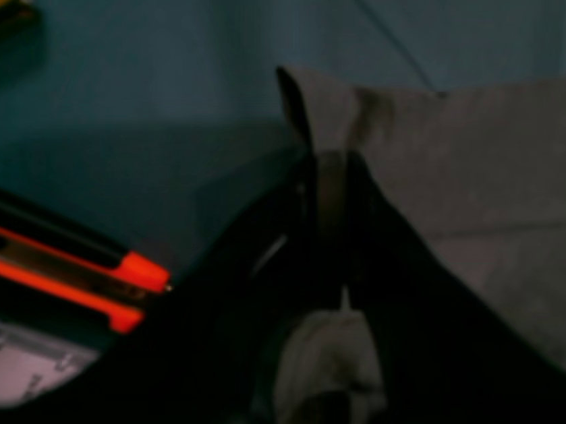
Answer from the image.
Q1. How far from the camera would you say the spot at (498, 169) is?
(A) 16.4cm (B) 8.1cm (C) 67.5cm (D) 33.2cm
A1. A

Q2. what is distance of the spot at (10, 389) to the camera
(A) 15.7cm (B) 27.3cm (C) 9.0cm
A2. A

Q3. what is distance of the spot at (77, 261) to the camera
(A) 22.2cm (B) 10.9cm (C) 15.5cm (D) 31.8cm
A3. C

